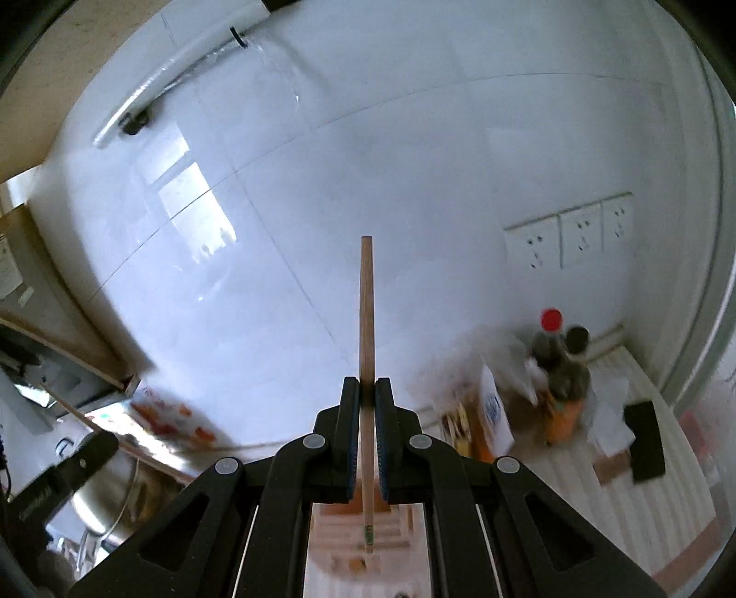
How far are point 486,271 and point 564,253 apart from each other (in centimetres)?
13.3

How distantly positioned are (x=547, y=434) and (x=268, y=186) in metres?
0.518

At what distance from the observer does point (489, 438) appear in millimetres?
343

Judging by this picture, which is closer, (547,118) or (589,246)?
(547,118)

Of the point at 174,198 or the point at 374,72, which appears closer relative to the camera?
the point at 374,72

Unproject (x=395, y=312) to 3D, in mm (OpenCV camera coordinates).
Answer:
(35, 0, 379)

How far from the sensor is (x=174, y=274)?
0.324m

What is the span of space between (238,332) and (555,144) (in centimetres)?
50.7

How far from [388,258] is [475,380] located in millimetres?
227

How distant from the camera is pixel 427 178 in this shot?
0.277 m

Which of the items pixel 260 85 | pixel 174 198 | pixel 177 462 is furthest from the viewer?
pixel 177 462

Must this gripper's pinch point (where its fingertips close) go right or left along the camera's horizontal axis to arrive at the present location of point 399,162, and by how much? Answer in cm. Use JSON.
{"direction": "right", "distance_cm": 3.1}

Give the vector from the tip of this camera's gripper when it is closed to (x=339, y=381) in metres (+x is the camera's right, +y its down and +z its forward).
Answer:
(-0.050, 0.077, 0.325)

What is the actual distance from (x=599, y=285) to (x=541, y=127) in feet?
0.963

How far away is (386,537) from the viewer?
0.223 meters

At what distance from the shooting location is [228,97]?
20.6cm

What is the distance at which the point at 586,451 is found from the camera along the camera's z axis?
0.336 metres

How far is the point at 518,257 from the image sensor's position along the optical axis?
0.336 m

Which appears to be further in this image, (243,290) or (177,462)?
(177,462)

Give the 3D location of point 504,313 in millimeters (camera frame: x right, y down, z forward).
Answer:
(203, 3, 389)

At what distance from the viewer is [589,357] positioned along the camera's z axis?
0.465 metres

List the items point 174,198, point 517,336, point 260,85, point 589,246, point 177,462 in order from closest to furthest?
point 260,85
point 174,198
point 589,246
point 517,336
point 177,462

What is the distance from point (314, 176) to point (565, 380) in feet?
1.309

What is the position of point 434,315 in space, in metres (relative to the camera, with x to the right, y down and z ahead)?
(0.091, 0.004, 0.385)

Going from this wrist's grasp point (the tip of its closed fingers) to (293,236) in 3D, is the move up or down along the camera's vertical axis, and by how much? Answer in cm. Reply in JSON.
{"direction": "up", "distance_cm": 12.4}

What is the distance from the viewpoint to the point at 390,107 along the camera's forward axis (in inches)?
9.06

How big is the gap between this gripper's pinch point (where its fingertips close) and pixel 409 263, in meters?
0.234
